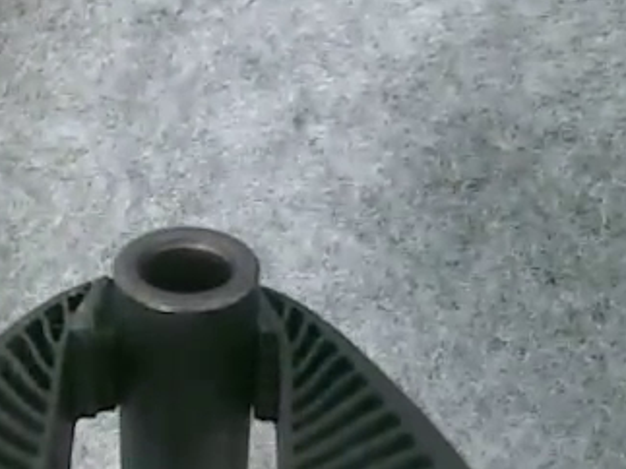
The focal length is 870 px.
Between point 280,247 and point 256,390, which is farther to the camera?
point 280,247

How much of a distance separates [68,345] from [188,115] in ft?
0.541

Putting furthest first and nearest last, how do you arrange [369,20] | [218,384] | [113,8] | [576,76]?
[113,8], [369,20], [576,76], [218,384]

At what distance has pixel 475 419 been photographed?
0.719 feet

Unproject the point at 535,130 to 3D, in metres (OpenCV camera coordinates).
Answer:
(0.059, -0.028, 0.236)

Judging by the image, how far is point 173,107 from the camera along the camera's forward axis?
27.0cm

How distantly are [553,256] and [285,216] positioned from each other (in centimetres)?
7.2

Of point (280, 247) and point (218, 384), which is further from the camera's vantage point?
point (280, 247)

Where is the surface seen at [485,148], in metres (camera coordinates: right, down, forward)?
(0.046, -0.023, 0.238)

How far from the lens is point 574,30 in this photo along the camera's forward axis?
241 mm

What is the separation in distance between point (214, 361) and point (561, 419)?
124 millimetres

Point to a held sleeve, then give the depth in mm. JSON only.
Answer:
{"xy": [183, 442], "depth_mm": 124}

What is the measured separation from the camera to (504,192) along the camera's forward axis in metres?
0.233

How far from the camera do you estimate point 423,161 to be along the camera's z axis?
242 mm

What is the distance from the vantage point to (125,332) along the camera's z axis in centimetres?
11.5

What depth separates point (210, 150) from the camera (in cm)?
26.1

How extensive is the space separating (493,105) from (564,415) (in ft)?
0.269

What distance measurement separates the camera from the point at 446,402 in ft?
0.728
